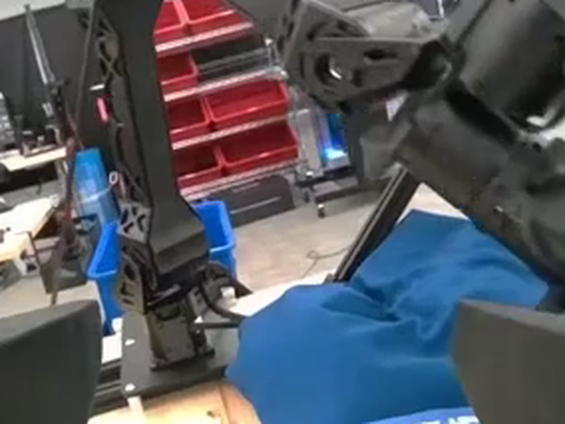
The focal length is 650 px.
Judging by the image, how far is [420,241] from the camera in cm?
60.7

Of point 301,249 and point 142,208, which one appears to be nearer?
point 142,208

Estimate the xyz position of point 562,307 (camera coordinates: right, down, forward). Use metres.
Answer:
(0.138, 0.048, 0.331)

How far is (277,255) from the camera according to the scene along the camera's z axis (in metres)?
3.395

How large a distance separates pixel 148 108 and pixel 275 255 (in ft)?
9.451

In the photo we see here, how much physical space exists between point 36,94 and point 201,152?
3.896ft

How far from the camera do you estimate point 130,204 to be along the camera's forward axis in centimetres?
57.9

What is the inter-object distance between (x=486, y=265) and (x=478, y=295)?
2.27 inches

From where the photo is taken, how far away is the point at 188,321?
62.2cm

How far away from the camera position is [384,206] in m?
0.646

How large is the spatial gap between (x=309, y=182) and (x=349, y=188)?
0.243 m

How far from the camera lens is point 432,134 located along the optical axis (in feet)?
1.077

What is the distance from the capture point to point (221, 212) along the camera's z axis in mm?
2209

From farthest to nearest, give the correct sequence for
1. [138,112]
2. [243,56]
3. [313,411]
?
[243,56]
[138,112]
[313,411]

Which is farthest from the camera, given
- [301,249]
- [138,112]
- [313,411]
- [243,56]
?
[243,56]

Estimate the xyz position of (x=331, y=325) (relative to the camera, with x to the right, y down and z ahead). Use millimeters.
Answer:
(35, 85, 485)

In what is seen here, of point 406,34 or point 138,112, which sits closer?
point 406,34

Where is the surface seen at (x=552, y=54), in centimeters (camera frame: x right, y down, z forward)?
(11.5, -6.8, 28.8)

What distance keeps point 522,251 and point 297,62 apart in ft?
0.501

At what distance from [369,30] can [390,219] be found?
336 millimetres

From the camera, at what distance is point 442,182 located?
33.7 centimetres

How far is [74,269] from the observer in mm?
1983

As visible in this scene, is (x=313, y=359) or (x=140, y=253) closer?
(x=313, y=359)
